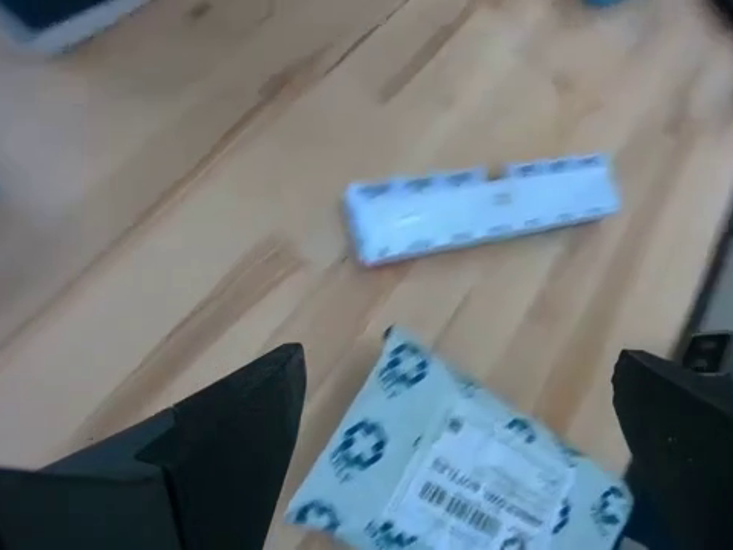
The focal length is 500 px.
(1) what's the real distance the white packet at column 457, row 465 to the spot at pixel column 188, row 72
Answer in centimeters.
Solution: ~30 cm
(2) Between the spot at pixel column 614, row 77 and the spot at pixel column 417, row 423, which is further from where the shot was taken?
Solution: The spot at pixel column 614, row 77 is deeper.
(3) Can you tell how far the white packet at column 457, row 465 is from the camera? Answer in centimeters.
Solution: I'd say 28 cm.
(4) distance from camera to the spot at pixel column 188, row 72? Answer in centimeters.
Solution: The camera is 33 cm from the spot at pixel column 188, row 72.
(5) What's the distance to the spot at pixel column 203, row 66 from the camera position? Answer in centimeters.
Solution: 33 cm from the camera.
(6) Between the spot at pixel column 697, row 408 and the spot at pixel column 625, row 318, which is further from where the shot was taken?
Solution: the spot at pixel column 625, row 318
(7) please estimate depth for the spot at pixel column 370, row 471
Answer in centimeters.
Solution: 27 cm or so.
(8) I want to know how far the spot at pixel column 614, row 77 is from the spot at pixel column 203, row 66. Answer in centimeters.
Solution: Approximately 38 cm.
